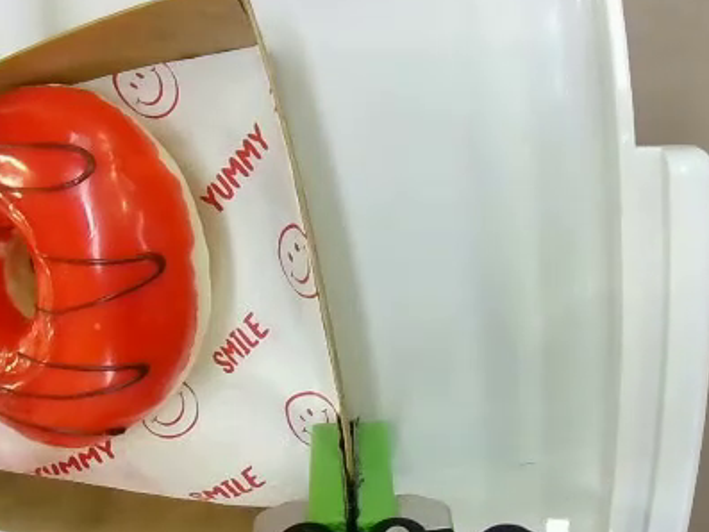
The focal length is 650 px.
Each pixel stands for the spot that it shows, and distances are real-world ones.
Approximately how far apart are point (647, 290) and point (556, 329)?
0.080 ft

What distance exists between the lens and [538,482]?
0.490 feet

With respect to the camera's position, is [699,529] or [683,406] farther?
[699,529]

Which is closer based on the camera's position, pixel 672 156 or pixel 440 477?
pixel 672 156

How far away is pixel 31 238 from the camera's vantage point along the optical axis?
12.5 cm

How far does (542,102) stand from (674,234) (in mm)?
38

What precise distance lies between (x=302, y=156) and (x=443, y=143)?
0.105ft

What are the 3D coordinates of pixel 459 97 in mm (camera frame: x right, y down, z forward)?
(23, -36, 134)

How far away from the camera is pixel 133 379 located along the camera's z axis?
0.137 meters

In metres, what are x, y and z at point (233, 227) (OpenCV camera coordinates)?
(-0.028, -0.009, 0.146)

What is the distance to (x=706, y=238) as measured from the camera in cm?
11.4

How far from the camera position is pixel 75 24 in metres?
0.158

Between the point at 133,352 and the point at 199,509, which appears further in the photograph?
the point at 199,509

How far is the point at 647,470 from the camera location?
0.130 m

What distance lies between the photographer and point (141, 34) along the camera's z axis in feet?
0.420

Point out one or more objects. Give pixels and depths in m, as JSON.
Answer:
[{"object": "cardboard tray", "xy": [79, 518], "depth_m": 0.177}, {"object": "red donut", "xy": [54, 266], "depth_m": 0.125}]

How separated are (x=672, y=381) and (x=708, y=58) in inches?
2.85

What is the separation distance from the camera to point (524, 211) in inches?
5.32
